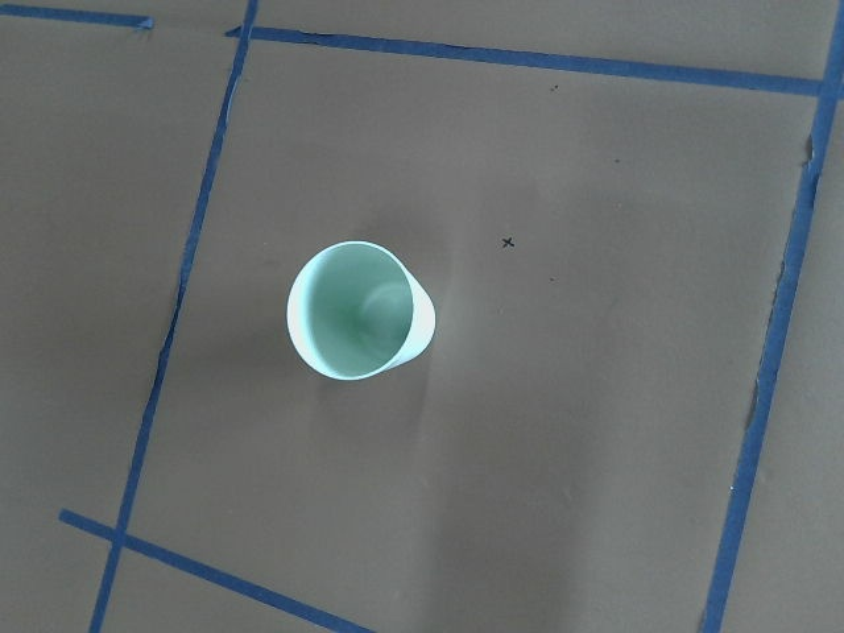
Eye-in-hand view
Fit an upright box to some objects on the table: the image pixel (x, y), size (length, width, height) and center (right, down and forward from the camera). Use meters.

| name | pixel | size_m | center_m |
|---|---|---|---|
| light green cup | [355, 311] | [0.077, 0.073, 0.078] | [-0.028, -0.001, 0.376] |

